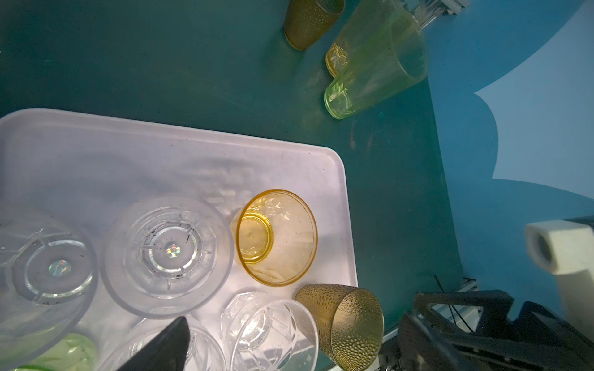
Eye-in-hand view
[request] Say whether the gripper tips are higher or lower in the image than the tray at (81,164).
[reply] Lower.
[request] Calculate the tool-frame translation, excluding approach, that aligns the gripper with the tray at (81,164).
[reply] 19.3 cm left / 3.3 cm up.
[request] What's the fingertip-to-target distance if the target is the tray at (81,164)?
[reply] 23.4 cm.
